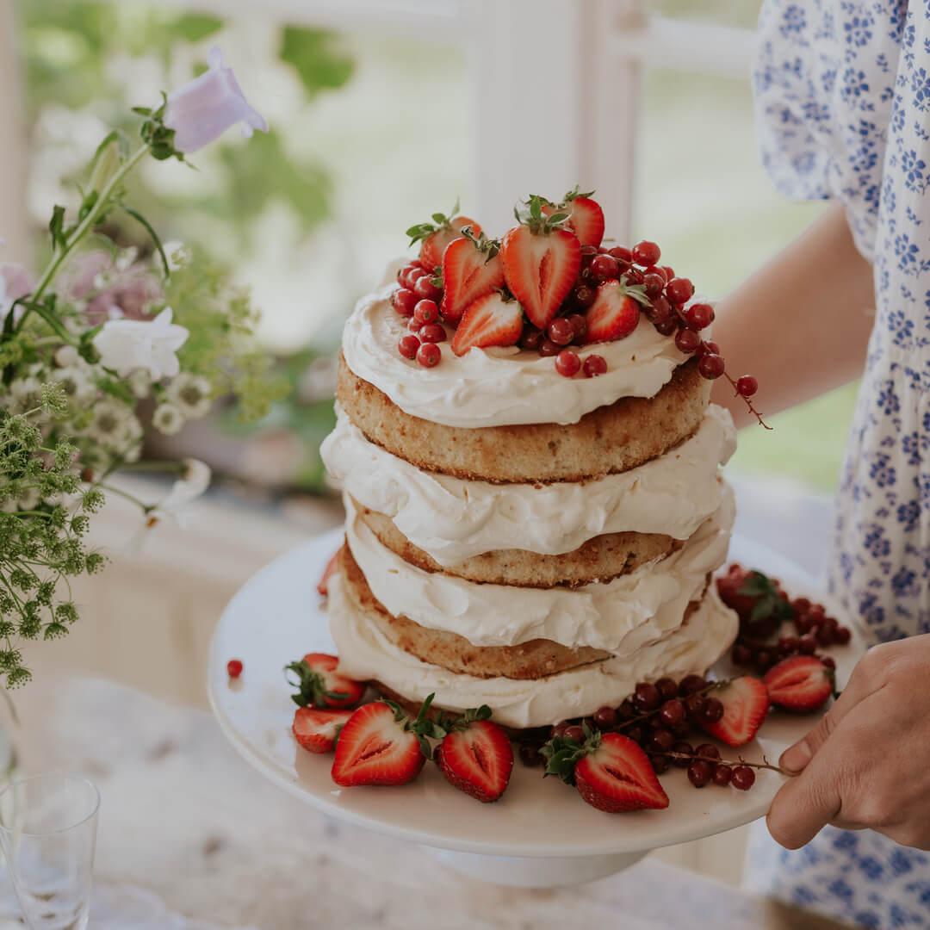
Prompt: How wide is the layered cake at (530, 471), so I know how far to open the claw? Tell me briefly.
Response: My estimate is 175 mm.

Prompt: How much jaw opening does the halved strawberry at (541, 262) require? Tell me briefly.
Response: About 33 mm across.

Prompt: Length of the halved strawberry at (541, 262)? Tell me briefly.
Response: Around 56 mm, longest side.

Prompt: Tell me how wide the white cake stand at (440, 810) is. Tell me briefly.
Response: 254 mm or so.

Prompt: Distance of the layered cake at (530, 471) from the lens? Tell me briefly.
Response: 783 mm.

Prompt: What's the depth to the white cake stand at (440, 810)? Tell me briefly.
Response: Close to 796 mm.

